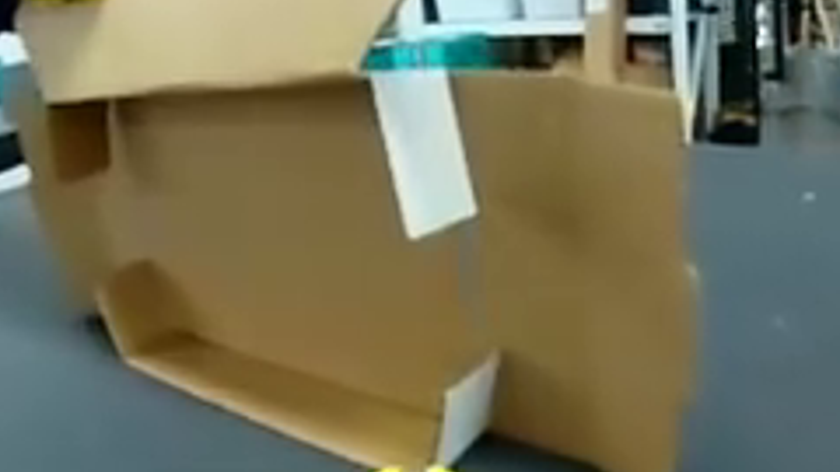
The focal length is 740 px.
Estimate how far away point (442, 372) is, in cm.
27.6
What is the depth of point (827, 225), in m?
0.42
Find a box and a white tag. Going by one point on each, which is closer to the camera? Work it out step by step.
Box: at (386, 263), depth ≈ 26.8 cm
White tag: at (418, 124), depth ≈ 21.4 cm
Depths: 21.4 < 26.8
Answer: white tag
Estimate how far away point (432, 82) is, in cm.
21.6
